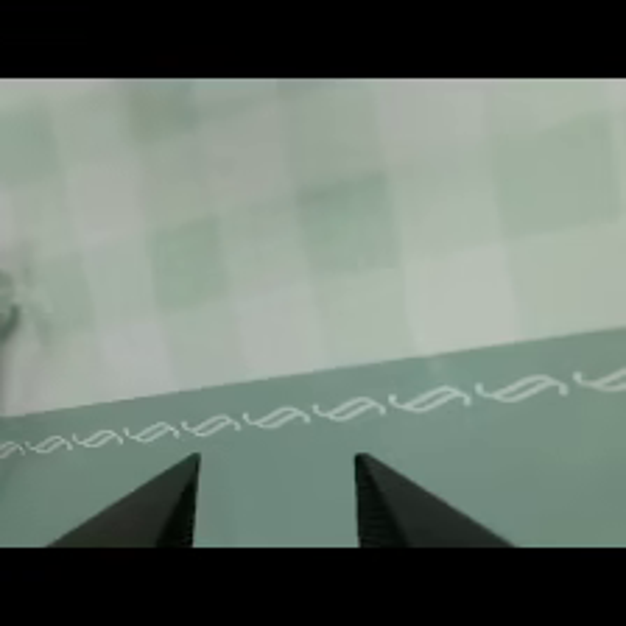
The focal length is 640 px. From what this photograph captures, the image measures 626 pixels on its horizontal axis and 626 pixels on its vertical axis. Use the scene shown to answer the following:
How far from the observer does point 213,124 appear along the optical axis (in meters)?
0.296

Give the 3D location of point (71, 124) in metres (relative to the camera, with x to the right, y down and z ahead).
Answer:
(-0.103, -0.114, 0.328)

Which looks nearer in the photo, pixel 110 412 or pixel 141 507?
pixel 141 507

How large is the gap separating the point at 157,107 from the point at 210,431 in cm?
16.0

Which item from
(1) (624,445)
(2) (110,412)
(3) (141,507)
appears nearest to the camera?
(3) (141,507)

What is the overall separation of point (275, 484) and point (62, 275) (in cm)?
15.8

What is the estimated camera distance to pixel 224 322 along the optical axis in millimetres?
307

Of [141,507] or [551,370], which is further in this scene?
[551,370]

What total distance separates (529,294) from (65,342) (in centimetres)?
23.7

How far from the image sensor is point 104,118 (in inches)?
12.58

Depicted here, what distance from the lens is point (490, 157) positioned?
0.248 meters

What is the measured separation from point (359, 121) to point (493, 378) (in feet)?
0.394

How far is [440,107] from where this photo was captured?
253mm

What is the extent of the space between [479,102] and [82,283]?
8.28 inches

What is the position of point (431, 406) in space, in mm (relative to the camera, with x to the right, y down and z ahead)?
(68, 25, 273)

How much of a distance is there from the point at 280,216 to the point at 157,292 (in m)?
0.076

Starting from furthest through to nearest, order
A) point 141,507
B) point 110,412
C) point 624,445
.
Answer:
1. point 110,412
2. point 624,445
3. point 141,507

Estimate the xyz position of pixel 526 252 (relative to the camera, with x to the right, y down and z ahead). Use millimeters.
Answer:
(98, -37, 247)

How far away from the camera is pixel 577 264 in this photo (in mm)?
240

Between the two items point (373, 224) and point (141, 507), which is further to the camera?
point (373, 224)

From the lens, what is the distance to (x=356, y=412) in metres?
0.288

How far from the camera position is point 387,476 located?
17.4 cm

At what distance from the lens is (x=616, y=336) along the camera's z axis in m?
0.239
